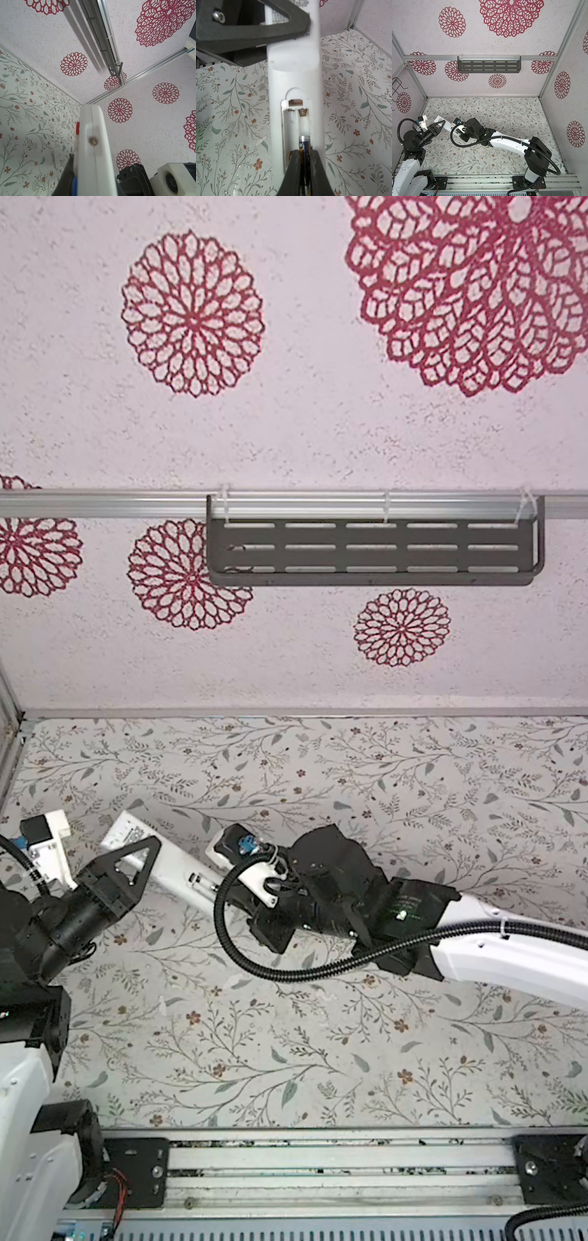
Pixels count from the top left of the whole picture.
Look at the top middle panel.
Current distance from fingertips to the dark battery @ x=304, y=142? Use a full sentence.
From the fingertips, the distance to the dark battery @ x=304, y=142 comes to 1.2 centimeters.
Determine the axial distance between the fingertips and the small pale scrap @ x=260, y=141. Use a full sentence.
The approach depth from the fingertips to the small pale scrap @ x=260, y=141 is about 14.3 centimeters.
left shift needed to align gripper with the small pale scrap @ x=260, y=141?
Yes.
